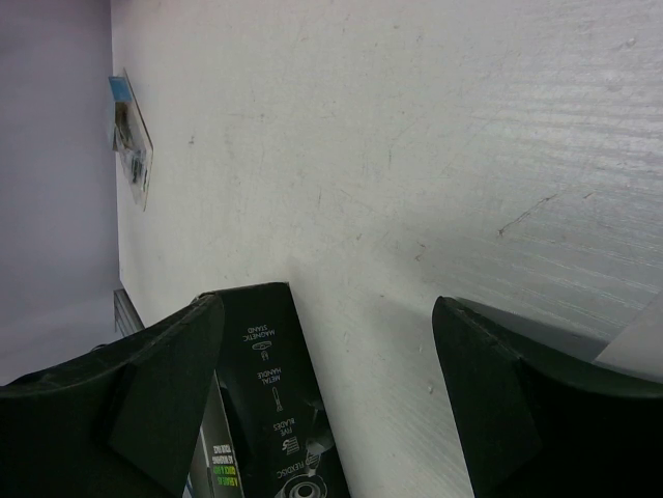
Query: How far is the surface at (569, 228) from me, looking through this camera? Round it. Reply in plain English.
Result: The surface at (569, 228) lies at roughly 11 centimetres from the camera.
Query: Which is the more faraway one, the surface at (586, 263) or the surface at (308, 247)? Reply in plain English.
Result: Of the surface at (586, 263) and the surface at (308, 247), the one with the larger depth is the surface at (308, 247).
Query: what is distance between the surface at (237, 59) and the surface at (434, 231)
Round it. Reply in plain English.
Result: In the real scene, the surface at (237, 59) and the surface at (434, 231) are separated by 20 centimetres, point to point.
